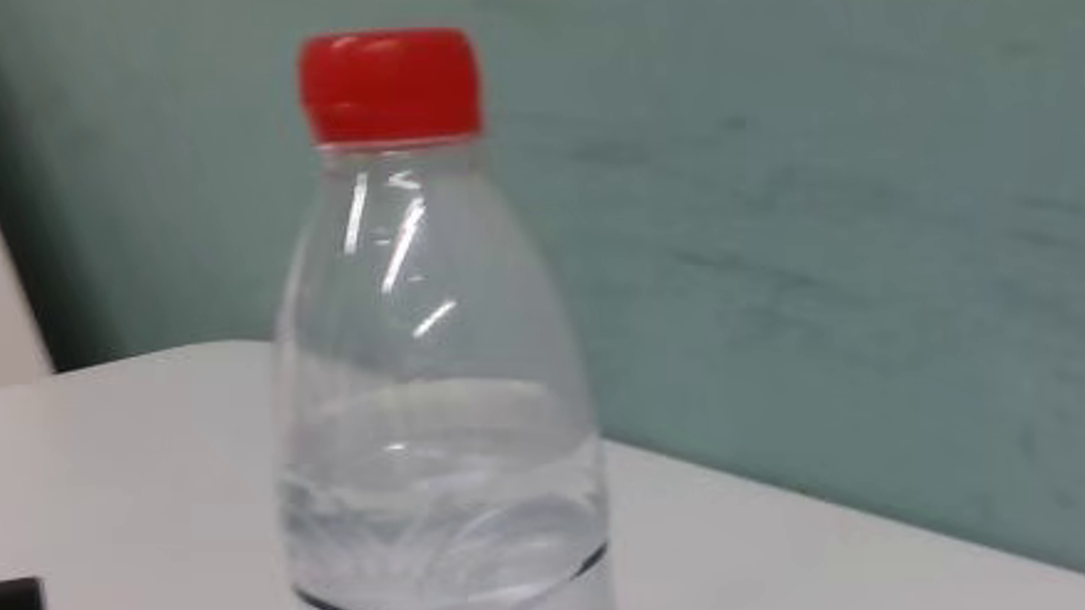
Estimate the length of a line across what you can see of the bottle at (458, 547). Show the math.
Physical size ≈ 6.0 cm
Edges: (290, 561), (606, 535)
Apparent size = sqrt((606 - 290)^2 + (561 - 535)^2) = 317 px
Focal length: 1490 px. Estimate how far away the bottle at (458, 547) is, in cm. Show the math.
Depth = focal length * physical size / apparent size = 1490 * 6.0 / 317 = 28.2 cm
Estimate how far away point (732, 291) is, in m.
0.668
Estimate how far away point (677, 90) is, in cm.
65.5
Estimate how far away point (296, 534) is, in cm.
28.4
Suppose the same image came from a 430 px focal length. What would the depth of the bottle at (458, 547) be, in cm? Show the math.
Depth = focal length * physical size / apparent size = 430 * 6.0 / 317 = 8.1 cm
